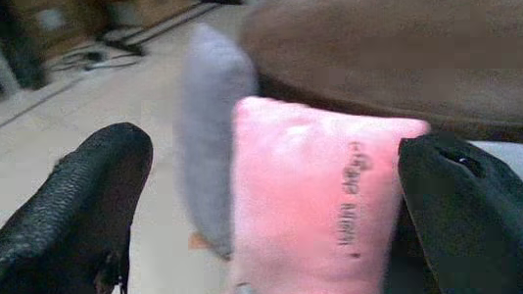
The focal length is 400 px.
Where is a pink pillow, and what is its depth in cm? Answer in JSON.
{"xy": [316, 183], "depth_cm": 48.5}
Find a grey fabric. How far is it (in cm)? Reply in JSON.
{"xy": [218, 75], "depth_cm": 61.2}
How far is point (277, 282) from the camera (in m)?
0.546
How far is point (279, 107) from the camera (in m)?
0.568
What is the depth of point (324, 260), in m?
0.496
